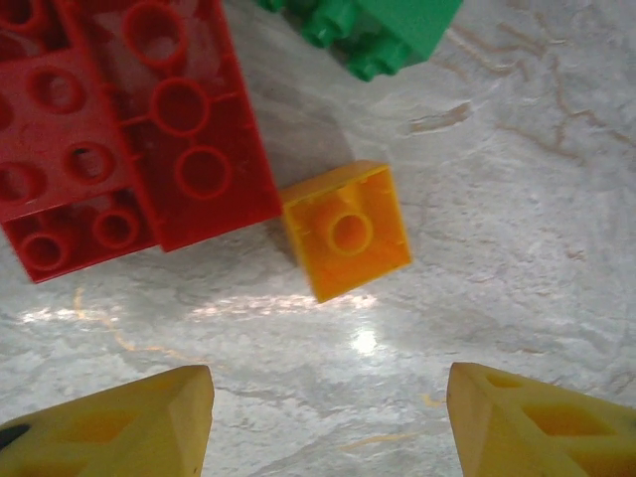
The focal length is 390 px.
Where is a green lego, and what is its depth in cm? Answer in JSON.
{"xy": [383, 37], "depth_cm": 9.4}
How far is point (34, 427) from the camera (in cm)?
6.3
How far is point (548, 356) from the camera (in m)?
0.180
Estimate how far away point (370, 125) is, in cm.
12.7
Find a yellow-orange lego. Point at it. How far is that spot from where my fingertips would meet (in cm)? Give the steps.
Where the fingertips would meet: pixel (328, 385), depth ≈ 9.3 cm
Yellow-orange lego: pixel (343, 218), depth ≈ 11.4 cm
Forward = object depth - fingertip depth = 11.4 - 9.3 = 2.1 cm
Right of the fingertips ≈ 0.5 cm
Down from the fingertips ≈ -4.1 cm
Distance = sqrt(forward^2 + right^2 + down^2) = sqrt(2.1^2 + 0.5^2 + (-4.1)^2) = 4.6 cm
